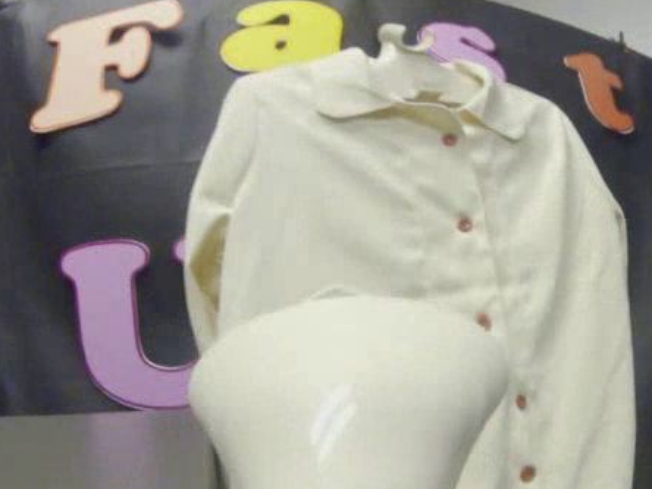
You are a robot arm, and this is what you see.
distance the cream button-up shirt at pixel 461,260 to the cream garment steamer at pixel 344,466: 324mm.
3D distance between the point at 115,297 and the point at 450,52: 820mm.
farther object (the cream button-up shirt at pixel 461,260 | the point at 115,297): The point at 115,297.
the point at 169,191 depth estimate: 699mm.
